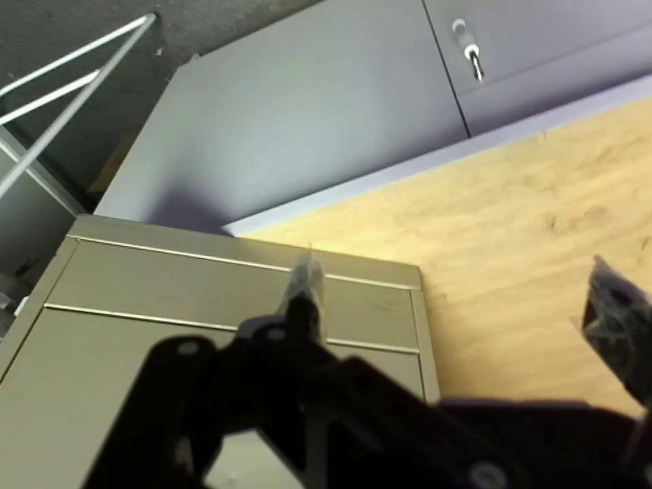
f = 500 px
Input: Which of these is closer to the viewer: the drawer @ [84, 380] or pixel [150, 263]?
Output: The drawer @ [84, 380]
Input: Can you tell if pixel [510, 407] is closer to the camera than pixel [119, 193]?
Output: Yes
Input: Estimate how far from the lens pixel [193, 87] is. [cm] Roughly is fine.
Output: 105 cm
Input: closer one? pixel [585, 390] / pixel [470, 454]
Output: Pixel [470, 454]
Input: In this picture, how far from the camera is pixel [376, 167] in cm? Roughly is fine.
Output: 56 cm
